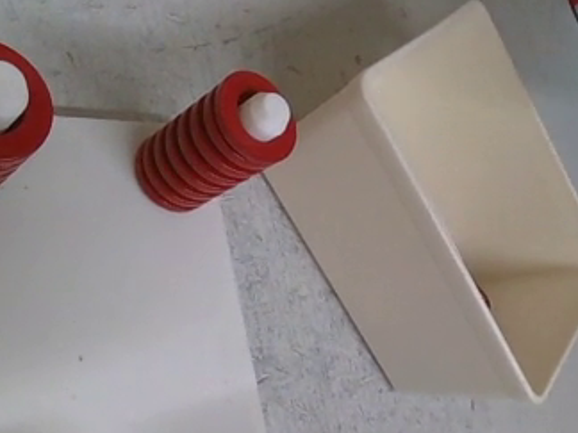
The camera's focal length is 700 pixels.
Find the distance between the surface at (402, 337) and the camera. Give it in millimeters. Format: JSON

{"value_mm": 295}

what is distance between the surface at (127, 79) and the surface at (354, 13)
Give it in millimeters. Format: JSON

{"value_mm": 153}

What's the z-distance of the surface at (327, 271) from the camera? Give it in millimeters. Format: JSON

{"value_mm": 307}

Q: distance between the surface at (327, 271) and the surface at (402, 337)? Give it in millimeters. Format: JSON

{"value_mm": 44}

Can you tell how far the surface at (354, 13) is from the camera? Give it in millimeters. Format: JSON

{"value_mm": 377}

